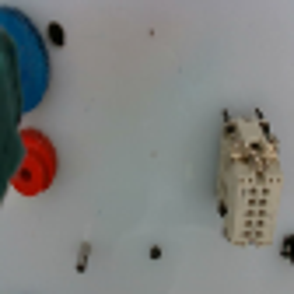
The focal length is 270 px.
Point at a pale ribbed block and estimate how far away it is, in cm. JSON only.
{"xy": [246, 180], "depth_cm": 23.9}
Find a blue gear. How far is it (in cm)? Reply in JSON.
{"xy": [26, 68], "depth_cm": 30.6}
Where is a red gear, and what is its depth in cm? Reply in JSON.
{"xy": [33, 162], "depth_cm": 32.3}
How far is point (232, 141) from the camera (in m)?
0.272
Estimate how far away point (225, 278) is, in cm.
39.4
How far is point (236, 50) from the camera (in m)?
0.284
